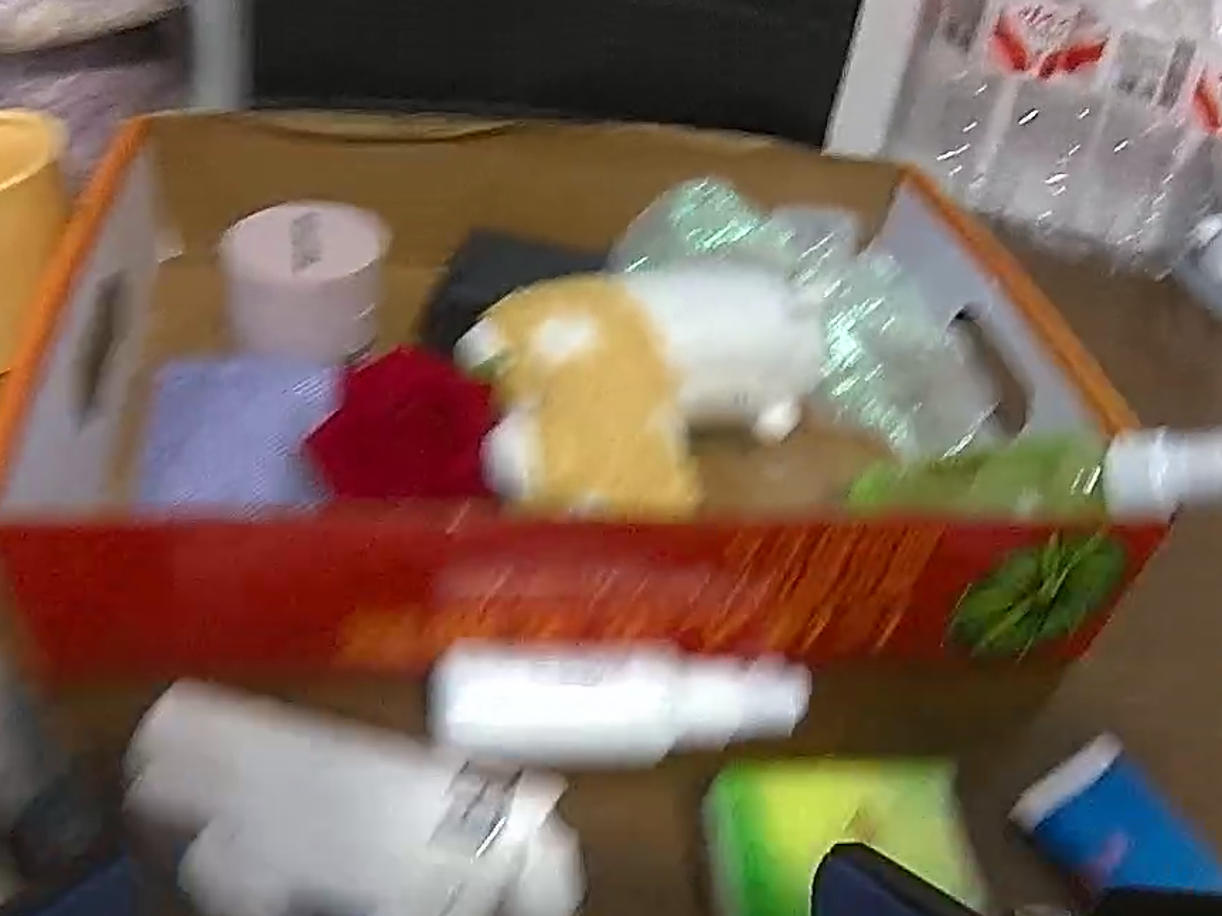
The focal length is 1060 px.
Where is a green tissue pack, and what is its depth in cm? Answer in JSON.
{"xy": [773, 847], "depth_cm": 24.4}
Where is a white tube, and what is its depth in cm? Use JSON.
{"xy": [619, 704], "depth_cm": 26.4}
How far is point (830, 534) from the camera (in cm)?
25.2
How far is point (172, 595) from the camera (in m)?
0.249
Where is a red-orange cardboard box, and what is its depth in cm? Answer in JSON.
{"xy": [562, 591], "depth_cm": 26.0}
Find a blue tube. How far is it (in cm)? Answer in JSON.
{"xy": [1120, 828], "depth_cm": 26.1}
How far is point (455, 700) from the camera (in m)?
0.260
